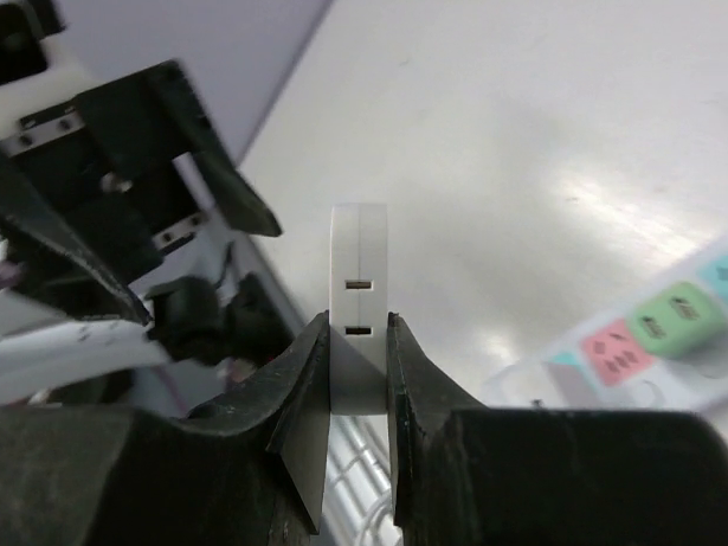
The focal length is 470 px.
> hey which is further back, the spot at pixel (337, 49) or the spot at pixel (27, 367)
the spot at pixel (337, 49)
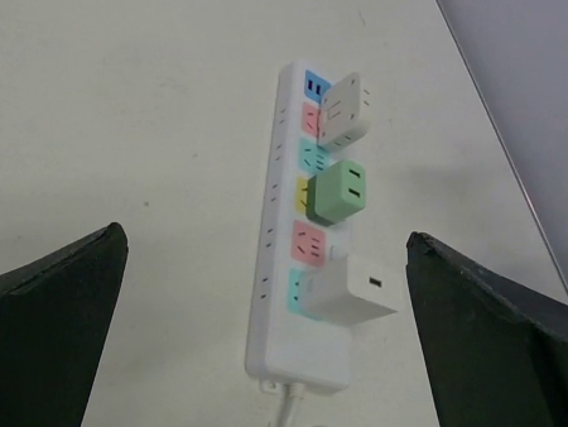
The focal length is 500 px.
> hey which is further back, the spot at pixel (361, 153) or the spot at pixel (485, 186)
the spot at pixel (485, 186)
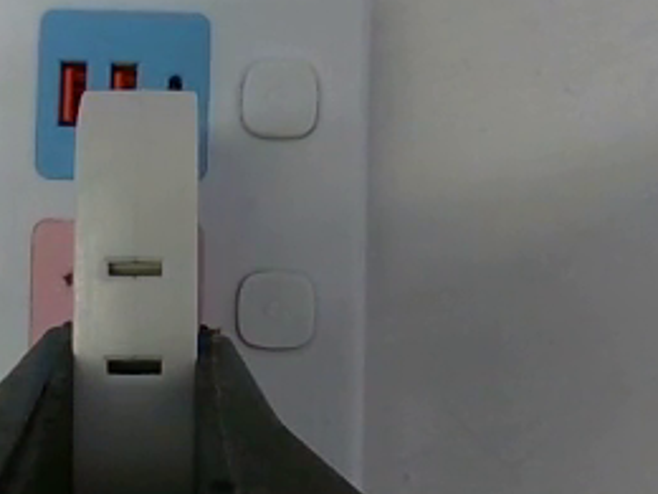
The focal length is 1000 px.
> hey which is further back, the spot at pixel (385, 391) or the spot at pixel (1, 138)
the spot at pixel (385, 391)
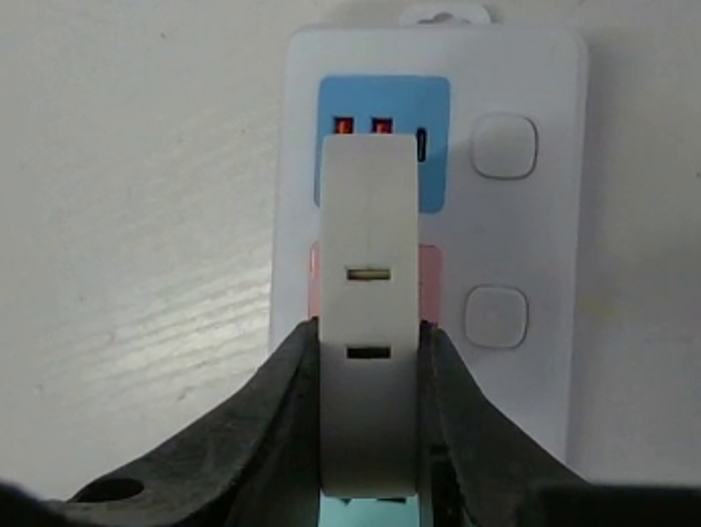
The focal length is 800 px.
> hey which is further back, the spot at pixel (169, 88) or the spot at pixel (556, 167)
the spot at pixel (169, 88)
